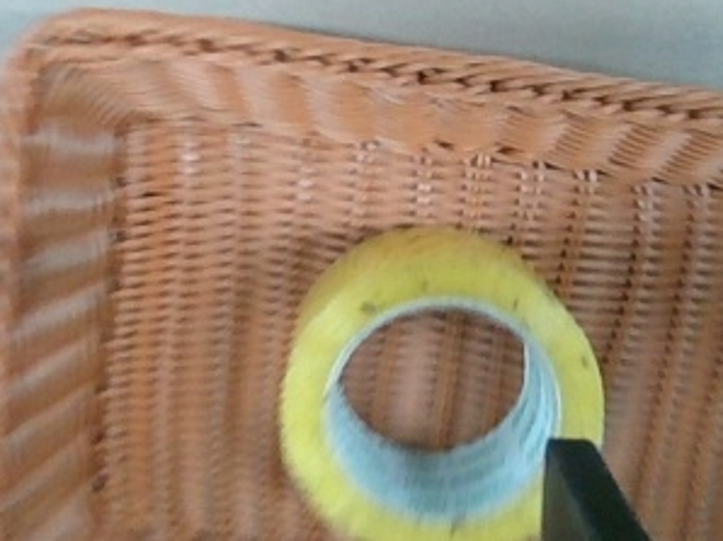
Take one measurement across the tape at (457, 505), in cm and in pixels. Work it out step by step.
Physical span ≈ 11.8 cm
Edge pixels: (339, 534), (526, 262)
Span in the image = √((526 - 339)² + (534 - 262)²) = 330 px
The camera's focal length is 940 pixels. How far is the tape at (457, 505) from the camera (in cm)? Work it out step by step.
Depth = focal length · physical span / span in the image = 940 · 11.8 / 330 = 33.6 cm
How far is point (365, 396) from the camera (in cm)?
38.2
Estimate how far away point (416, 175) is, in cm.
37.0
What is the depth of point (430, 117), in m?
0.339
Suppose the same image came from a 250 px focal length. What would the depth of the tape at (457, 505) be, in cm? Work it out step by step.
Depth = focal length · physical span / span in the image = 250 · 11.8 / 330 = 8.9 cm
